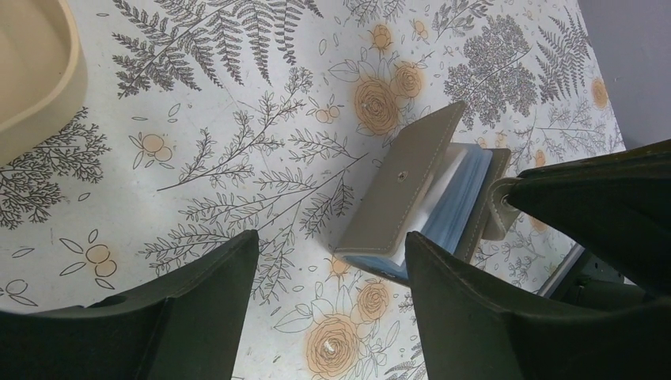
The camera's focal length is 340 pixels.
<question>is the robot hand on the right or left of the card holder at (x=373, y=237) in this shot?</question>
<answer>Left.</answer>
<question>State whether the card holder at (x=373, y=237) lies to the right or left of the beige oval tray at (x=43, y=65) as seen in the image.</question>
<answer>Right.</answer>
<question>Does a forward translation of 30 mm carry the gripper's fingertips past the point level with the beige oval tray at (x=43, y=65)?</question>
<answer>No.</answer>
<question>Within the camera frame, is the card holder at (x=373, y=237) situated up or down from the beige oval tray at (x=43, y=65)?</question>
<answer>Down.</answer>
